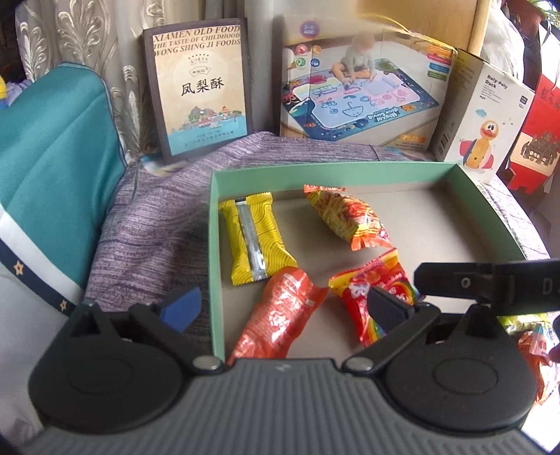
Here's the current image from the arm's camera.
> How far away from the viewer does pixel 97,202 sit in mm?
333 millimetres
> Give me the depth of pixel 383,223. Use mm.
328 millimetres
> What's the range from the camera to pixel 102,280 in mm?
252 millimetres
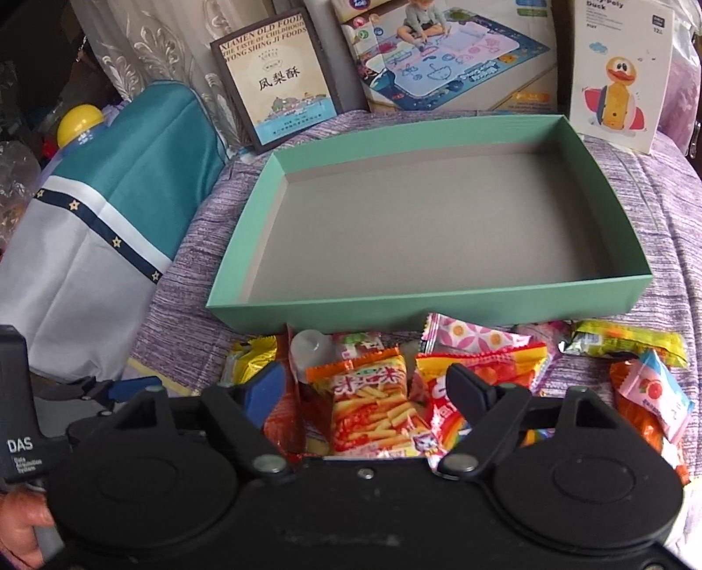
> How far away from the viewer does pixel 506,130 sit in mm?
332 millimetres
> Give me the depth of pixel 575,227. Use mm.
275 millimetres
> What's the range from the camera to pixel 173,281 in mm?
392 millimetres
